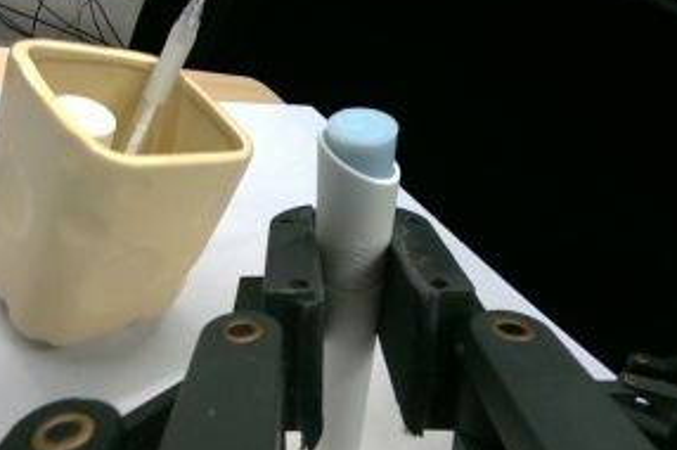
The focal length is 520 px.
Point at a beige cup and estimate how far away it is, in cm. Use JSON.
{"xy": [98, 219], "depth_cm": 18.3}
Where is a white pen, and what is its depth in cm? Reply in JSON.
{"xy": [183, 34], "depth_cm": 23.7}
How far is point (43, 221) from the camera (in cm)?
18.8
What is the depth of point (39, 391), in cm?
21.4
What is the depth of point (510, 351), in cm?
6.6
